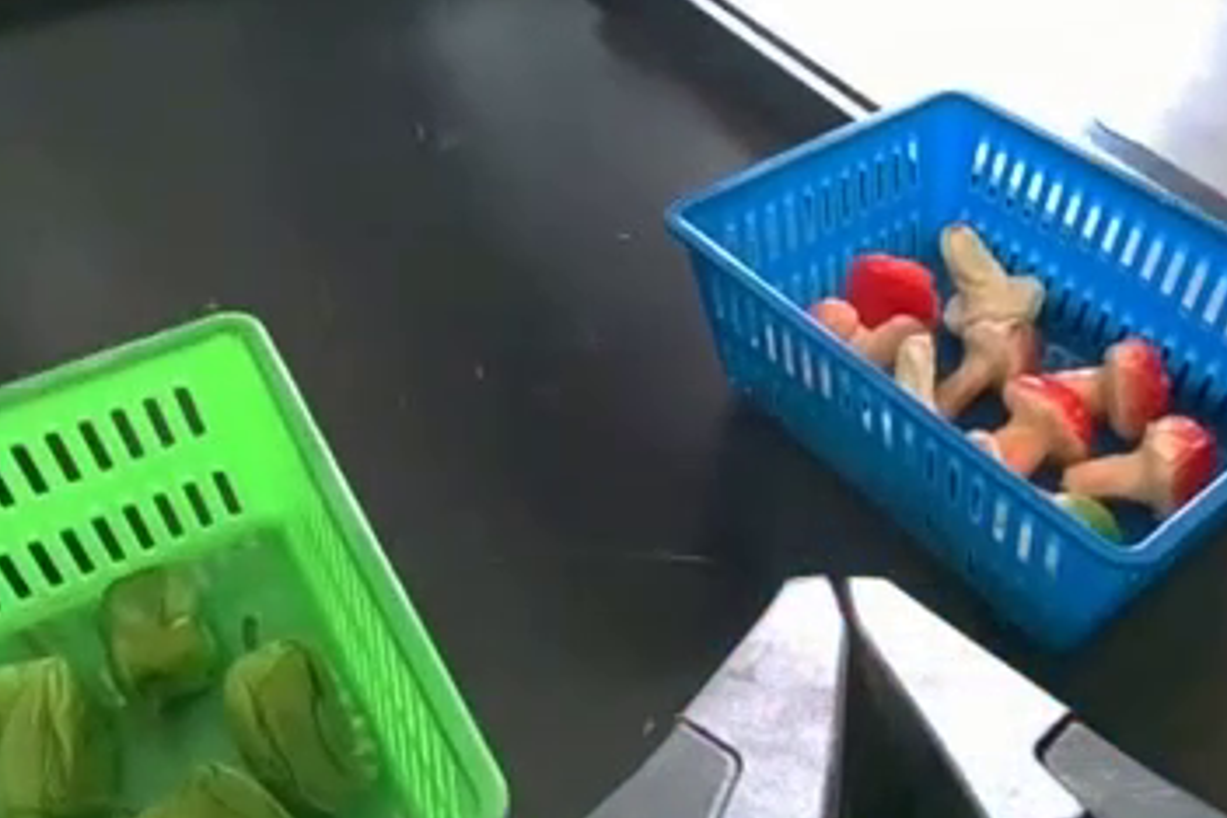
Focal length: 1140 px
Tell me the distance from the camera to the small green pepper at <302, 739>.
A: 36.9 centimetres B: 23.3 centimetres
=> B
